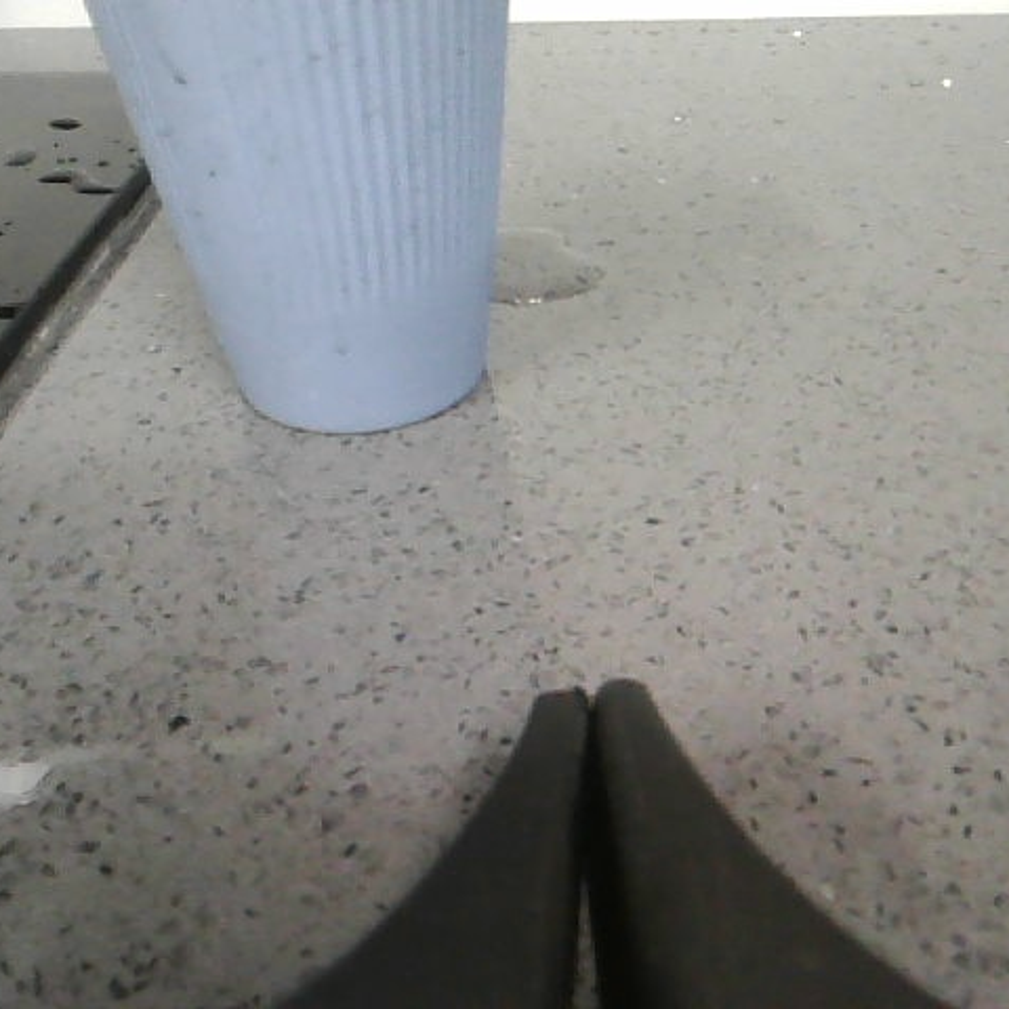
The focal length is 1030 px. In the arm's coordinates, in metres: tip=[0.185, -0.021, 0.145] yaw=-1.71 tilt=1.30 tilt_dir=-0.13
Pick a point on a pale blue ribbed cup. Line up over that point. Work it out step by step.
Pale blue ribbed cup: at (320, 200)
Where the gripper would land: (615, 913)
Offset right in the image ≈ -0.048 m
Offset up in the image ≈ 0.104 m
Image right, in the arm's axes = (cos(yaw), sin(yaw)) = (cos(-1.71), sin(-1.71)) = (-0.139, -0.990)
Image up, in the arm's axes = (-sin(yaw), cos(yaw)) = (0.990, -0.139)
Move = offset right × image right + offset up × image up = -0.048 × (-0.139, -0.990) + 0.104 × (0.990, -0.139) = (0.110, 0.033) m
Target = tip + move = (0.185, -0.021) + (0.110, 0.033) = (0.295, 0.012) m
Distance to move = √(0.110² + 0.033²) = 0.115 m
Lined up to begin with (within 0.02 m)? 0.115 ≥ 0.02, so no
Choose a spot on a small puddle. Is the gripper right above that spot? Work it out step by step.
Small puddle: at (543, 265)
Where the gripper would land: (615, 913)
Offset right in the image ≈ -0.015 m
Offset up in the image ≈ 0.198 m
Image right, in the arm's axes = (cos(yaw), sin(yaw)) = (cos(-1.71), sin(-1.71)) = (-0.139, -0.990)
Image up, in the arm's axes = (-sin(yaw), cos(yaw)) = (0.990, -0.139)
Move = offset right × image right + offset up × image up = -0.015 × (-0.139, -0.990) + 0.198 × (0.990, -0.139) = (0.198, -0.013) m
Target = tip + move = (0.185, -0.021) + (0.198, -0.013) = (0.383, -0.034) m
Distance to move = √(0.198² + (-0.013)²) = 0.198 m
Lined up (within 0.02 m)? 0.198 ≥ 0.02, so no
